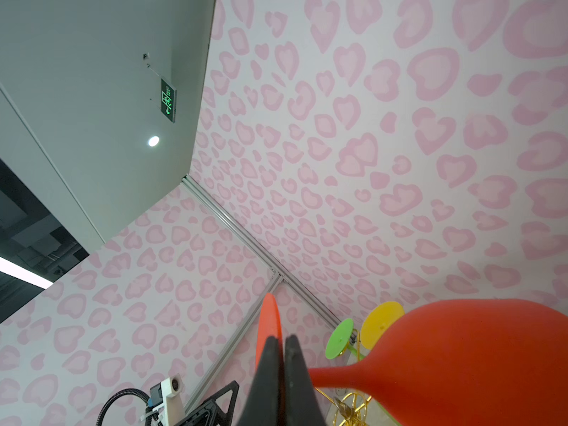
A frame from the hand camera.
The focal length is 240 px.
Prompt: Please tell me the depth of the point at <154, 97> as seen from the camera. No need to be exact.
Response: 83 in

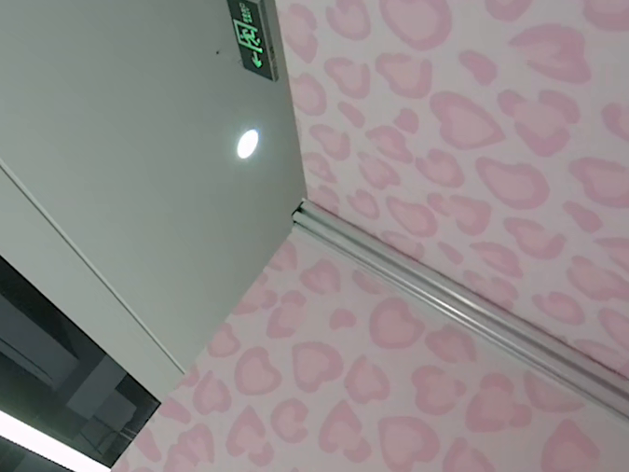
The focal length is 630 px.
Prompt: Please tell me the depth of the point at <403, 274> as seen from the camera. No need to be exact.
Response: 38 in

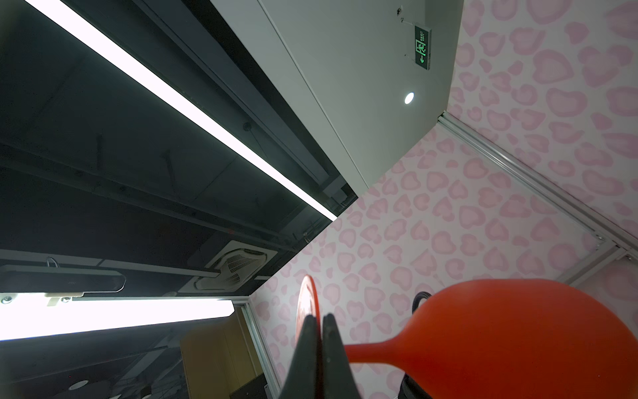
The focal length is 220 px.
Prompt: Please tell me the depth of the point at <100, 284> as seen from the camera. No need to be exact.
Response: 17 in

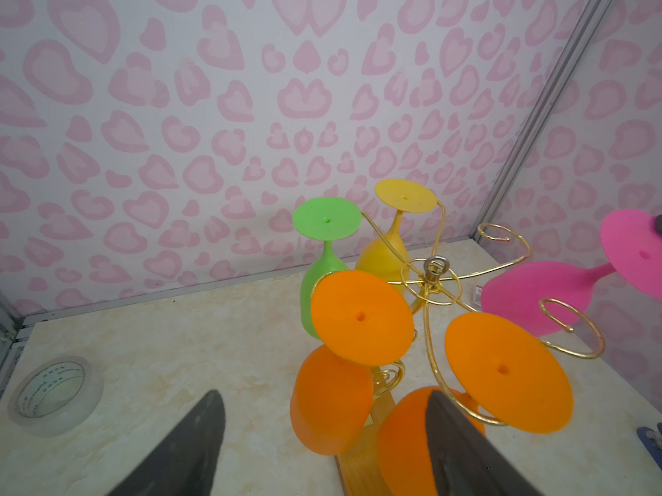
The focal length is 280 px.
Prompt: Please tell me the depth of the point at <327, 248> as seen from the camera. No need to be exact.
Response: 13 in

